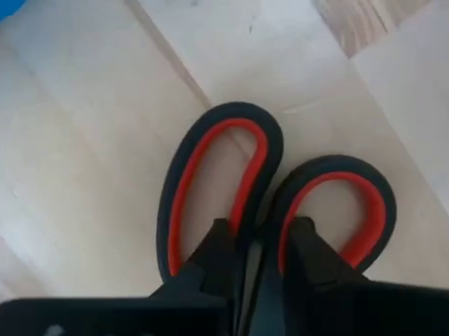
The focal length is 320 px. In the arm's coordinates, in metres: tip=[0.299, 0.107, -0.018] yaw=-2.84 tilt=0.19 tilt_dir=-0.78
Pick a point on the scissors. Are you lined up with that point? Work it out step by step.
Scissors: pixel (220, 168)
Spot straight below the gripper: (243, 233)
Gap right in the image ≈ -0.007 m
Gap up in the image ≈ 0.023 m
Image right, in the arm's axes = (cos(yaw), sin(yaw)) = (cos(-2.84), sin(-2.84)) = (-0.955, -0.297)
Image up, in the arm's axes = (-sin(yaw), cos(yaw)) = (0.297, -0.955)
Move = gap right * image right + gap up * image up = -0.007 * (-0.955, -0.297) + 0.023 * (0.297, -0.955) = (0.014, -0.020) m
Goal = tip + move = (0.299, 0.107) + (0.014, -0.020) = (0.313, 0.087) m
Distance to move = sqrt(0.014^2 + (-0.020)^2) = 0.024 m
Lined up (within 0.02 m)? 0.024 >= 0.02, so no
